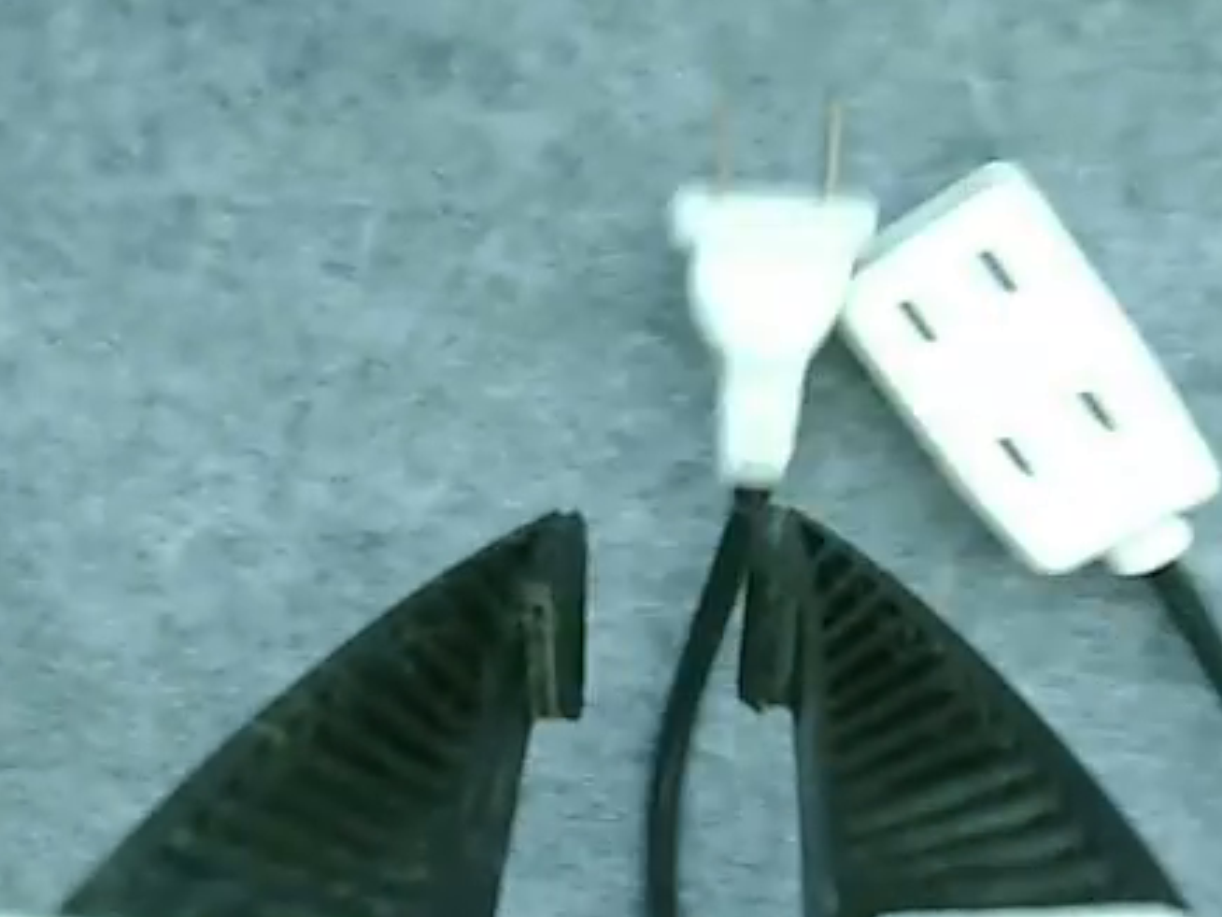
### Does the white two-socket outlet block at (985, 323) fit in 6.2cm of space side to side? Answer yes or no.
yes

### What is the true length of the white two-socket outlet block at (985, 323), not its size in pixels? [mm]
60mm

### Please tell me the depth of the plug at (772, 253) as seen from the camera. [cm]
17.5cm

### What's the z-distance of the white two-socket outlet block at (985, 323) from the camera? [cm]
17.3cm

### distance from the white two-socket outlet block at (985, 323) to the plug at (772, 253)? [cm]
3.1cm

